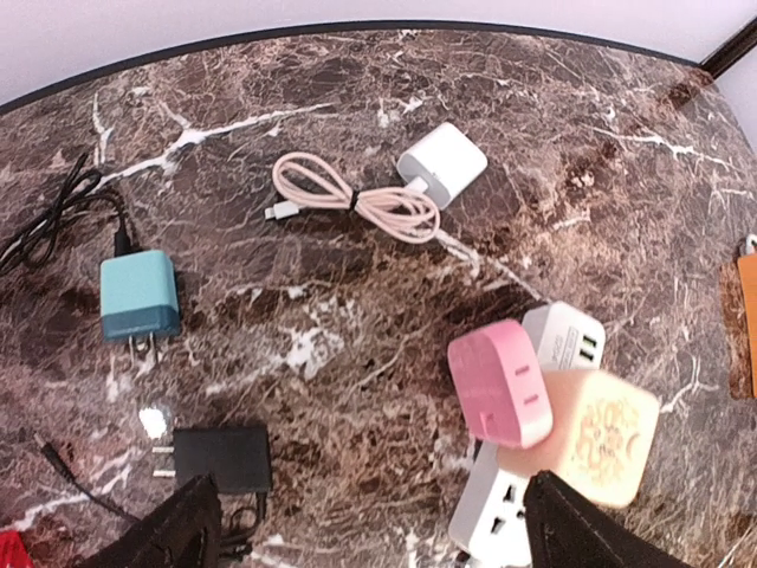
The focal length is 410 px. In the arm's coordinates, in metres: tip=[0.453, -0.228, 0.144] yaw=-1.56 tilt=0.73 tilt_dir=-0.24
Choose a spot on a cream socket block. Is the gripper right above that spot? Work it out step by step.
Cream socket block: pixel (597, 444)
Spot straight below the gripper: (328, 446)
Error right in the image ≈ 0.104 m
Error up in the image ≈ 0.000 m
Image right, in the arm's axes = (cos(yaw), sin(yaw)) = (cos(-1.56), sin(-1.56)) = (0.011, -1.000)
Image up, in the arm's axes = (-sin(yaw), cos(yaw)) = (1.000, 0.011)
Move = error right × image right + error up × image up = 0.104 × (0.011, -1.000) + 0.000 × (1.000, 0.011) = (0.001, -0.104) m
Goal = tip + move = (0.453, -0.228) + (0.001, -0.104) = (0.454, -0.332) m
Length of the move = √(0.001² + (-0.104)²) = 0.104 m
Lined up (within 0.02 m)? 0.104 ≥ 0.02, so no
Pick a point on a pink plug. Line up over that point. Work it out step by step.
Pink plug: pixel (495, 369)
Spot straight below the gripper: (328, 446)
Error right in the image ≈ 0.062 m
Error up in the image ≈ 0.036 m
Image right, in the arm's axes = (cos(yaw), sin(yaw)) = (cos(-1.56), sin(-1.56)) = (0.011, -1.000)
Image up, in the arm's axes = (-sin(yaw), cos(yaw)) = (1.000, 0.011)
Move = error right × image right + error up × image up = 0.062 × (0.011, -1.000) + 0.036 × (1.000, 0.011) = (0.037, -0.062) m
Goal = tip + move = (0.453, -0.228) + (0.037, -0.062) = (0.490, -0.290) m
Length of the move = √(0.037² + (-0.062)²) = 0.072 m
Lined up before the move (within 0.02 m)? 0.072 ≥ 0.02, so no
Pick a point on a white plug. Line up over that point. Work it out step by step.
White plug: pixel (445, 159)
Spot straight below the gripper: (328, 446)
Error right in the image ≈ 0.068 m
Error up in the image ≈ 0.167 m
Image right, in the arm's axes = (cos(yaw), sin(yaw)) = (cos(-1.56), sin(-1.56)) = (0.011, -1.000)
Image up, in the arm's axes = (-sin(yaw), cos(yaw)) = (1.000, 0.011)
Move = error right × image right + error up × image up = 0.068 × (0.011, -1.000) + 0.167 × (1.000, 0.011) = (0.168, -0.066) m
Goal = tip + move = (0.453, -0.228) + (0.168, -0.066) = (0.621, -0.294) m
Length of the move = √(0.168² + (-0.066)²) = 0.180 m
Lined up before the move (within 0.02 m)? 0.180 ≥ 0.02, so no
